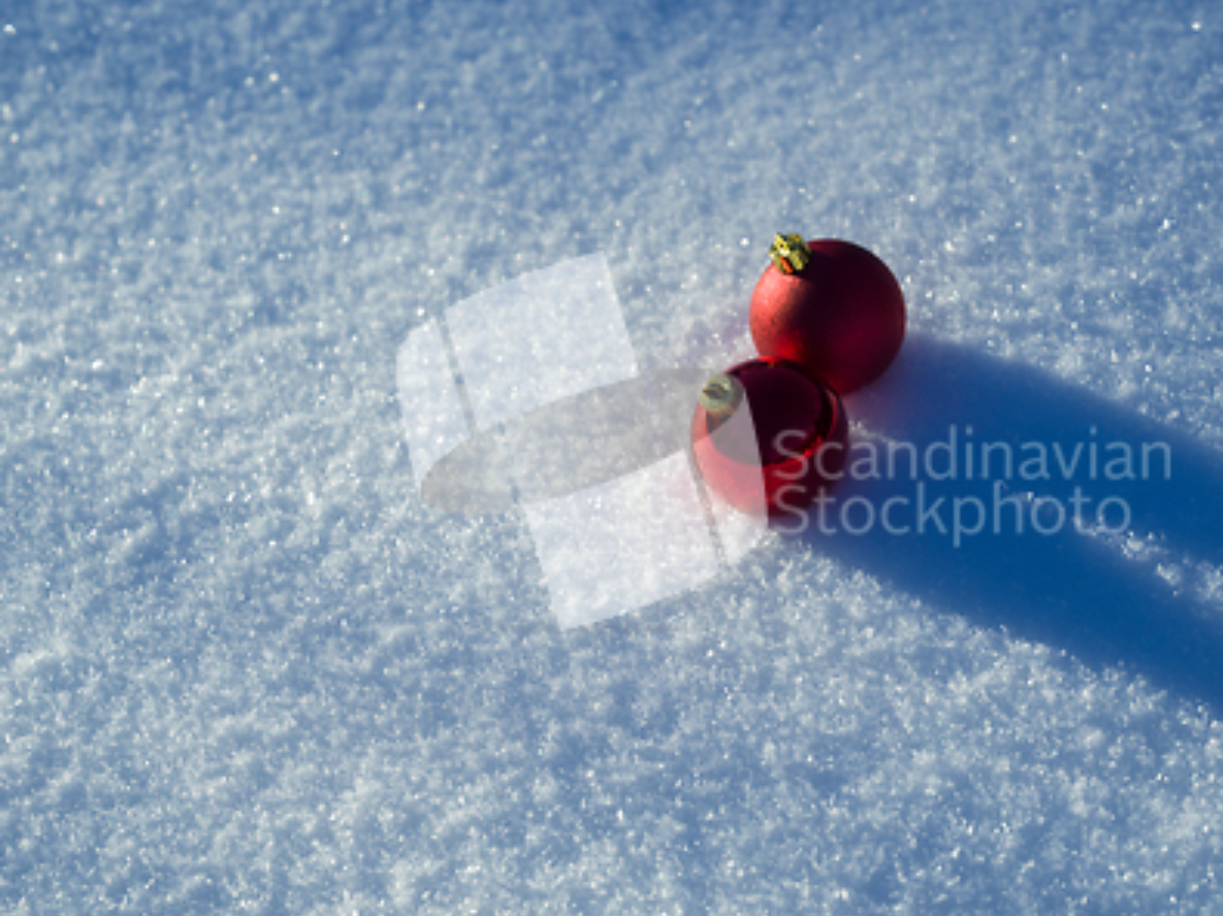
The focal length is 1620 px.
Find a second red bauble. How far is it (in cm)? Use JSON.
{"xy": [828, 311], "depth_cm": 62.8}
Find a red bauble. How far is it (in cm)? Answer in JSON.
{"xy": [772, 437], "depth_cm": 60.1}
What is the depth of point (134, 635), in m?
0.662
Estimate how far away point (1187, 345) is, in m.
0.681
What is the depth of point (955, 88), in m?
0.756
